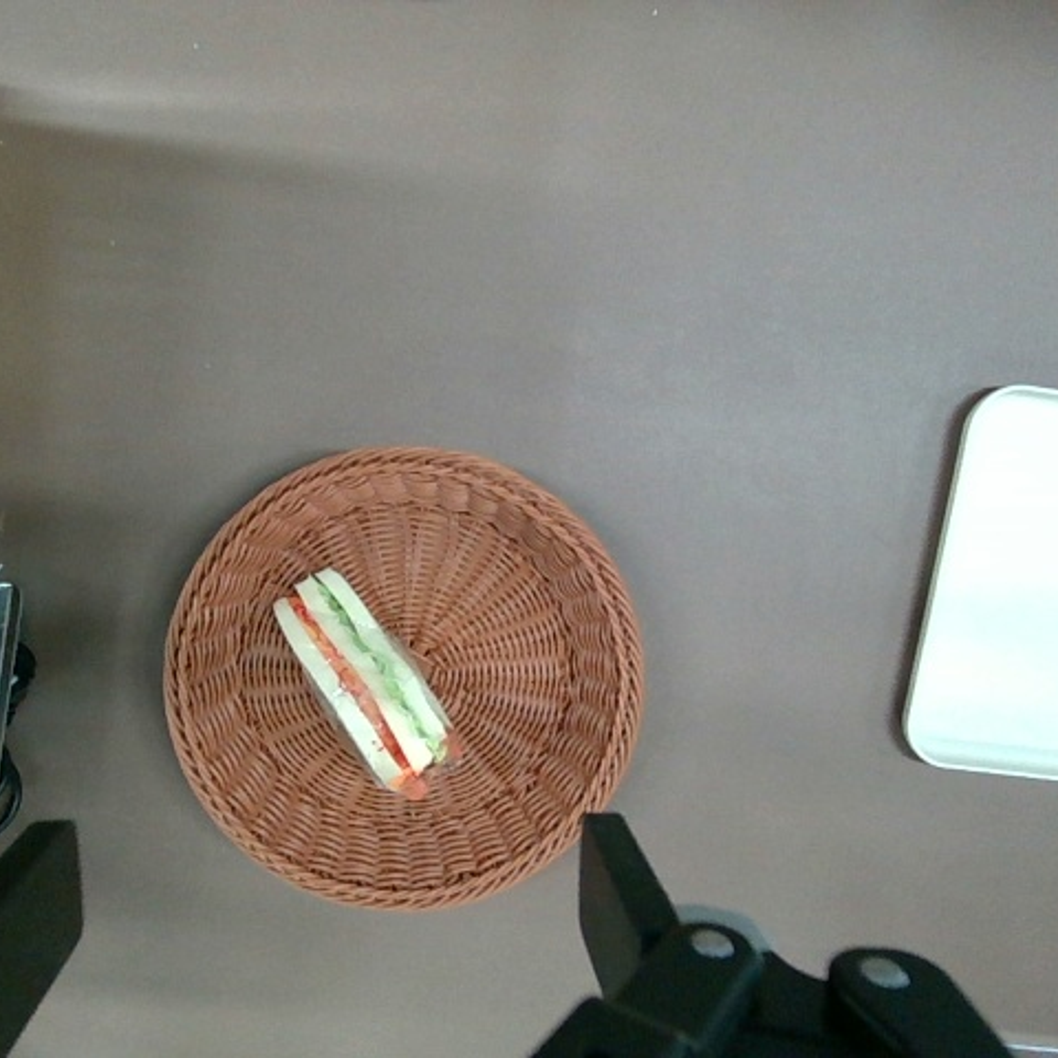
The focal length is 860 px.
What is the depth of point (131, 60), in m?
0.523
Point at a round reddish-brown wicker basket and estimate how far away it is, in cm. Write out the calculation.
Position in the image: (510, 605)
Opposite edges: (166, 677), (642, 677)
Size in the image = 642 − 166 = 476 px
Physical size ≈ 29.0 cm
Depth = focal length × physical size ÷ size in the image = 860 × 29.0 ÷ 476 = 52.4 cm
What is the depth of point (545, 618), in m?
0.563
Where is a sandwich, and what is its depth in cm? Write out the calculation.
Position in the image: (366, 682)
Opposite edges: (328, 712), (408, 657)
Size in the image = √((408 − 328)² + (712 − 657)²) = 97 px
Physical size ≈ 5.5 cm
Depth = focal length × physical size ÷ size in the image = 860 × 5.5 ÷ 97 = 48.8 cm
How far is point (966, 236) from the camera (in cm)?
55.3
